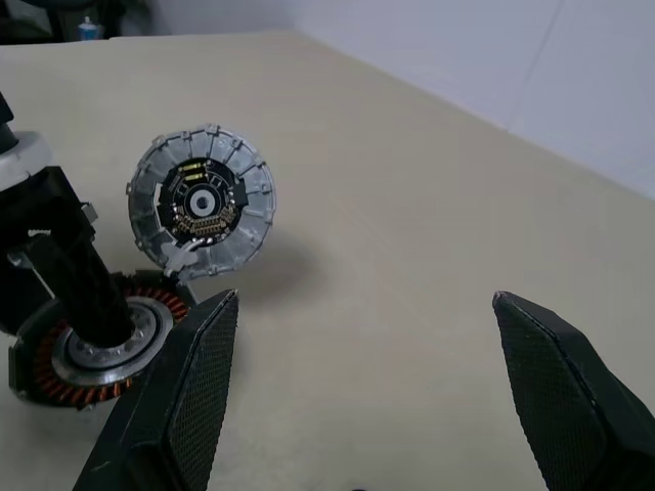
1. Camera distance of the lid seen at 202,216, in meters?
Estimated at 0.208 m.
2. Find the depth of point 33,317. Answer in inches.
Approximately 7.0 in.
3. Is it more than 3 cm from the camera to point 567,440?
yes
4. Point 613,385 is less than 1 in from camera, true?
no
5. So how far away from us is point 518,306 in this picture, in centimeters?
Estimated at 9.3 cm.
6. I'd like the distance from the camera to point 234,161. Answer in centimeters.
I'd estimate 20.3 cm.
